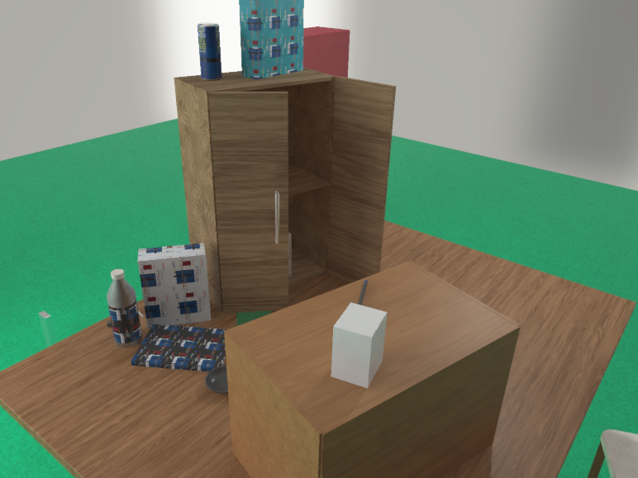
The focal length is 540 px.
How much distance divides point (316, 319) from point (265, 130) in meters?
0.523

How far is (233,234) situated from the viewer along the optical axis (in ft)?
4.692

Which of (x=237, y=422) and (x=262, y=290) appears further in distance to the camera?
(x=262, y=290)

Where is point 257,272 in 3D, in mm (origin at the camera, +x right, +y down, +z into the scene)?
(-169, 93, 1490)

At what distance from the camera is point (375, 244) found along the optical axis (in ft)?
5.196

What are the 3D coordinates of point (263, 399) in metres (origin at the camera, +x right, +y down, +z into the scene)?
(-0.093, 0.267, 0.905)

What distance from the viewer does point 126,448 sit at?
1113 mm

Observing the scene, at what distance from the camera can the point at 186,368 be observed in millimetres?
1326

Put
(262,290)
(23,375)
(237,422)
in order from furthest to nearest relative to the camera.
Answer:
1. (262,290)
2. (23,375)
3. (237,422)

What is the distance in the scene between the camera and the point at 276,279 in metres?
1.505

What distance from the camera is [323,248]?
172.2 cm

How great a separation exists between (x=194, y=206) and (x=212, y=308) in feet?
0.972

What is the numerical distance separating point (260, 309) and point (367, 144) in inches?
21.56

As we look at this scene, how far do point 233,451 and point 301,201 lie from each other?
863 millimetres

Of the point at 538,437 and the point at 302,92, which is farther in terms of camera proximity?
the point at 302,92

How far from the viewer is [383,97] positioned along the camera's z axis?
4.586 feet

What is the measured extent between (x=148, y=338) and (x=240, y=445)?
1.563 ft

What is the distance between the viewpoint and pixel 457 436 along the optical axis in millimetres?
1030

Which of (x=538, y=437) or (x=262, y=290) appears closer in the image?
(x=538, y=437)

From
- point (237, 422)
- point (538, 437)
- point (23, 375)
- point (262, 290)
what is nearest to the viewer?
point (237, 422)

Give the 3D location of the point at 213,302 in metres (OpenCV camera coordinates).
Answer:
(-0.307, 0.185, 1.586)

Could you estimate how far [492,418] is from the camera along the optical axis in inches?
43.12

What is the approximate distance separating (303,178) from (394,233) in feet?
1.764
